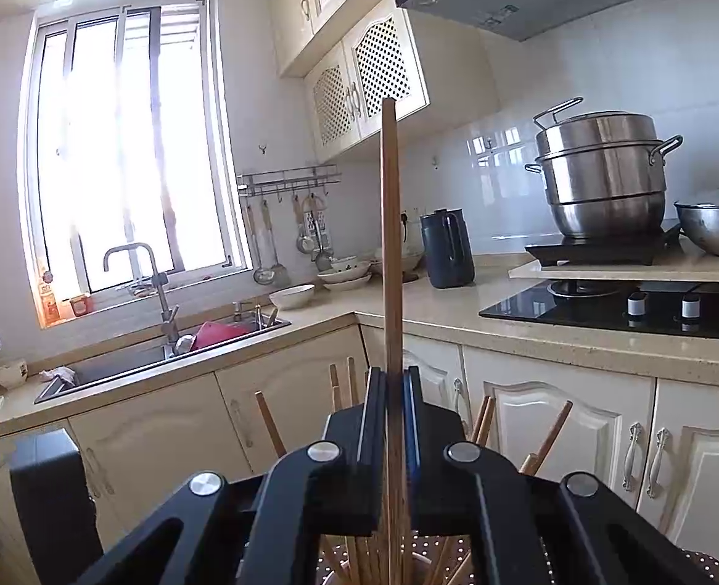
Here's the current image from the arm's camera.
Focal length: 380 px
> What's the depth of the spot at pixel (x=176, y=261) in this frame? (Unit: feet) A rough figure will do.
It's roughly 5 ft from the lens.
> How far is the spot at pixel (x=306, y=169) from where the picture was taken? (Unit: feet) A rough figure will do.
Roughly 5 ft.
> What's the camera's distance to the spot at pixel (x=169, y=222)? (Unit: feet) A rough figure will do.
Close to 5 ft.
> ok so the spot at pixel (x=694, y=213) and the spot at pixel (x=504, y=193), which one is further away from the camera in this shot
It would be the spot at pixel (x=504, y=193).
